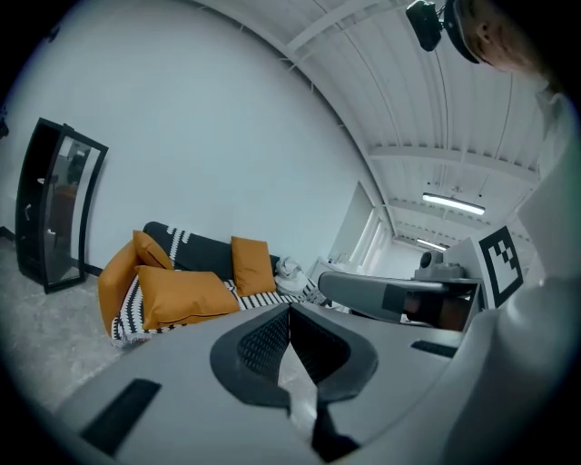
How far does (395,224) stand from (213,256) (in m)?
5.580

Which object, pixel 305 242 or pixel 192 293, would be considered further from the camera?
pixel 305 242

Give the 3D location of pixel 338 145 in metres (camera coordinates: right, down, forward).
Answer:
(0.713, -1.332, 1.835)

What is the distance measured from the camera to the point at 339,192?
208.8 cm

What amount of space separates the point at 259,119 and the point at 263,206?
881 mm

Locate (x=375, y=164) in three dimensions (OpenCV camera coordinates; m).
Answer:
(1.642, -1.335, 2.288)

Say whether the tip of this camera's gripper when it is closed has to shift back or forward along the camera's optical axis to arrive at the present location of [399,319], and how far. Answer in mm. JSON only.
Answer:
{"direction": "back", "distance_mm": 34}

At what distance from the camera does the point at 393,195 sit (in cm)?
309.1

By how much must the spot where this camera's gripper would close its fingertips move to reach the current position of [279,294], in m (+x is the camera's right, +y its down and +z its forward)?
(-0.128, 0.552, 1.166)

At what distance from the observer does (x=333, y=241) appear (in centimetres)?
232.5

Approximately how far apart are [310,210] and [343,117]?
142.8 centimetres

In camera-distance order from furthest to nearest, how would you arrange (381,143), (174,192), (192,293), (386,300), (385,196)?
1. (385,196)
2. (381,143)
3. (174,192)
4. (192,293)
5. (386,300)

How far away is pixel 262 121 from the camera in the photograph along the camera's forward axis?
1.121 m

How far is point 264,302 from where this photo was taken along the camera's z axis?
1052 millimetres

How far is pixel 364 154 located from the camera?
6.759 ft

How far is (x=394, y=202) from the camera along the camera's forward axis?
321.7cm

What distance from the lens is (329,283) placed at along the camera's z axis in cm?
12.3

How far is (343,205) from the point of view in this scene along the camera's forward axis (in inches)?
88.76

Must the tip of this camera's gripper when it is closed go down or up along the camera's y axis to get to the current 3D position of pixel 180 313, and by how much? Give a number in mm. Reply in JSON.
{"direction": "down", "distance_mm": 302}

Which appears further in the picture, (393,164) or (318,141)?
(393,164)

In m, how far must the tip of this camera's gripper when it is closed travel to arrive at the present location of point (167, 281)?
0.773

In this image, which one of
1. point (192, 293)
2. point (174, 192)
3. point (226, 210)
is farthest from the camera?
point (226, 210)

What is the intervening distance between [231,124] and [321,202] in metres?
1.438

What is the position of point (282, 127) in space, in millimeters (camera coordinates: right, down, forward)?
(-92, -1127, 1259)

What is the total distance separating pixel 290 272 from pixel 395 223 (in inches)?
191.60

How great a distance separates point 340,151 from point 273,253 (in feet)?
6.028

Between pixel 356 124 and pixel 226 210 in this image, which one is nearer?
pixel 226 210
